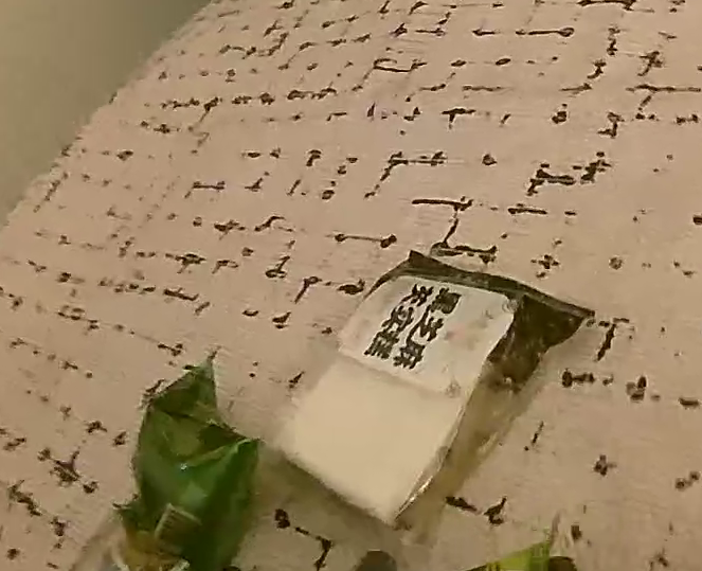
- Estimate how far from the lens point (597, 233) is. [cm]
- 22.0 centimetres.
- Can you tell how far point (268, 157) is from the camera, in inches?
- 13.4 inches.
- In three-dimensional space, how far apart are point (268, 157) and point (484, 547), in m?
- 0.215 metres.
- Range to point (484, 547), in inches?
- 6.7 inches.
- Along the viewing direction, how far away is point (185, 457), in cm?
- 20.8 centimetres.
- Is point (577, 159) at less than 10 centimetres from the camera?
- No.
